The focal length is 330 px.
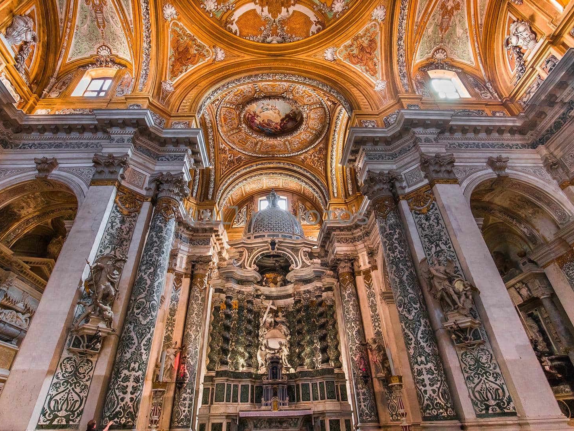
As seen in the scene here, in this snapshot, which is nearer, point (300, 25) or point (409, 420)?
point (409, 420)

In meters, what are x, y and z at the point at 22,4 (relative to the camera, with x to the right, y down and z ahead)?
(-7.34, -5.86, 8.89)

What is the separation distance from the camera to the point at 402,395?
9.79m

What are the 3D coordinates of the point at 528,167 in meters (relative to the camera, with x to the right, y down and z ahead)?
(6.55, -1.30, 9.21)

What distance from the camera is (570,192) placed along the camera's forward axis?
8.51m

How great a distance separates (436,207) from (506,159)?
2726 mm

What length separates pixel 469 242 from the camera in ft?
24.5

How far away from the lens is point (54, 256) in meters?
11.5

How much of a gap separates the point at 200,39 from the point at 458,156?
9.31 m

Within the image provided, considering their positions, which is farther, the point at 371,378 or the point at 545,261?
the point at 371,378

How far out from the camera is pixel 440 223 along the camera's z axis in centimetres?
791

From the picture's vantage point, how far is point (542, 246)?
29.9ft

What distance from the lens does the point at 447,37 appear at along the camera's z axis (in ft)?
39.2

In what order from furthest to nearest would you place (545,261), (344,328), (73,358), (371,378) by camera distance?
(344,328)
(371,378)
(545,261)
(73,358)

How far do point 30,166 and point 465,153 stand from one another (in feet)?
38.3

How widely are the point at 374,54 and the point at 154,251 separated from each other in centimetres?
981

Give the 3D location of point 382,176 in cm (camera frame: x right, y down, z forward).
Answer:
(255, -104, 897)

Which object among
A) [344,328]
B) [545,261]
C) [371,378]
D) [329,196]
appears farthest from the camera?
[329,196]

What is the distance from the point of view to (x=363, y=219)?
43.0 feet

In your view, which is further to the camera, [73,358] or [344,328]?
[344,328]

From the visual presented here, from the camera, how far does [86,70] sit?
1110cm

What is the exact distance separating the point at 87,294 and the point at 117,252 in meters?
1.04

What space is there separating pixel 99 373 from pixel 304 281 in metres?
10.5
